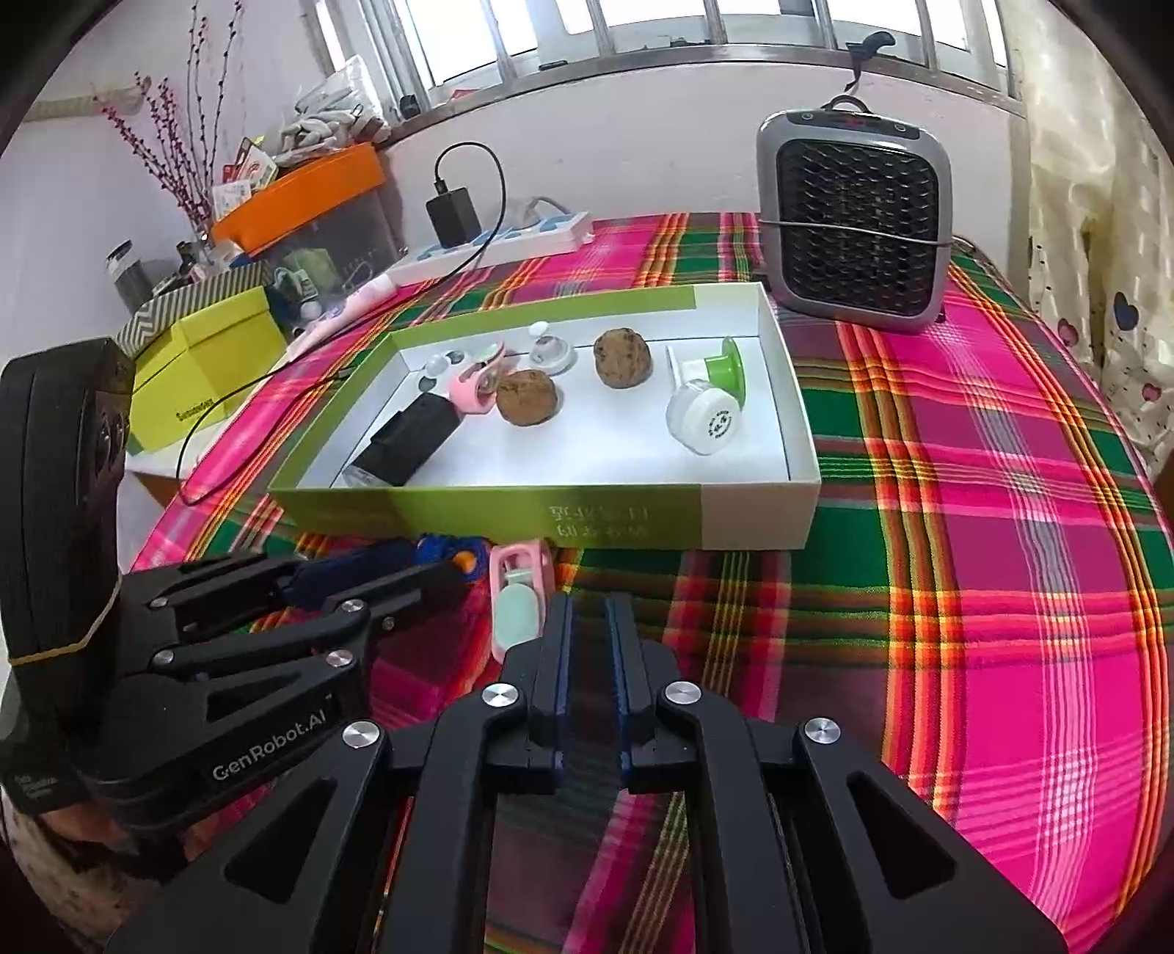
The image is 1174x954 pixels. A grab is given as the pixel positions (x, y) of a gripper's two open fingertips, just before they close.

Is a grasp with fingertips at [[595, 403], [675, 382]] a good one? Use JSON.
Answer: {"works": false, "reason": "slips"}

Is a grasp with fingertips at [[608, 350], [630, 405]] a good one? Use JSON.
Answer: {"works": true}

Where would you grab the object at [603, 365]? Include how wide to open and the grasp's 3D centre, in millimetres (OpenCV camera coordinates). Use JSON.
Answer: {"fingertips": [[576, 379], [675, 360]], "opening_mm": 53, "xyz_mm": [22, -63, 229]}

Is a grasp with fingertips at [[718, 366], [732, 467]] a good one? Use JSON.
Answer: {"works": true}

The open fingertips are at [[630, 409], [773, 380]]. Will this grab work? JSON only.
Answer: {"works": false, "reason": "blocked"}

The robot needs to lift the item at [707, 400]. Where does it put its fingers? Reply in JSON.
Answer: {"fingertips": [[656, 372], [751, 473]]}

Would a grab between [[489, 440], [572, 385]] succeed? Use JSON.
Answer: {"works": true}

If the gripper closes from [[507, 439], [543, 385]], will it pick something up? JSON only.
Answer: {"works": true}

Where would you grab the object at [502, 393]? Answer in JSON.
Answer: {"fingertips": [[486, 418], [579, 401]]}

